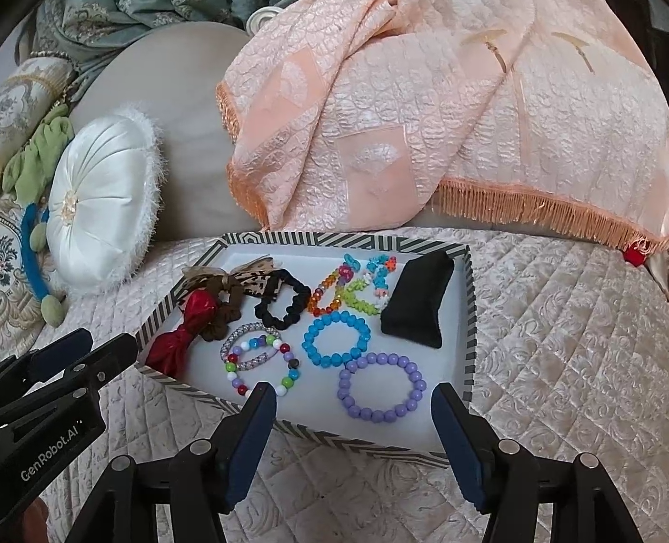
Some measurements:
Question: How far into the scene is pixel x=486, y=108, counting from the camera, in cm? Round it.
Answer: approximately 29 cm

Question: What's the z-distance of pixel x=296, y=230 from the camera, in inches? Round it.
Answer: approximately 18 in

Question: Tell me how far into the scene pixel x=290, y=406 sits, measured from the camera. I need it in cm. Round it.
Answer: approximately 22 cm

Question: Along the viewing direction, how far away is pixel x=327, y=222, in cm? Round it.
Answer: approximately 42 cm

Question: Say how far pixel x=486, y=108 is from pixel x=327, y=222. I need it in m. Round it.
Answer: approximately 0.27 m

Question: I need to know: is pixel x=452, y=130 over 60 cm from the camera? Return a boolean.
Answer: false

